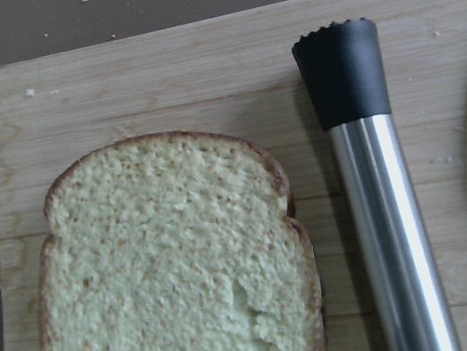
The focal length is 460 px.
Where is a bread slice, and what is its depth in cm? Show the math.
Location: (178, 254)
Endpoints: (43, 248), (311, 248)
Span in pixels = 311 - 43 = 268 px
Real span ≈ 10.8 cm
Depth = focal length · real span / span in pixels = 460 · 10.8 / 268 = 18.5 cm
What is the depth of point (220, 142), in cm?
18.0
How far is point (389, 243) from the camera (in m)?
0.15
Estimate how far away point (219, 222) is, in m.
0.17
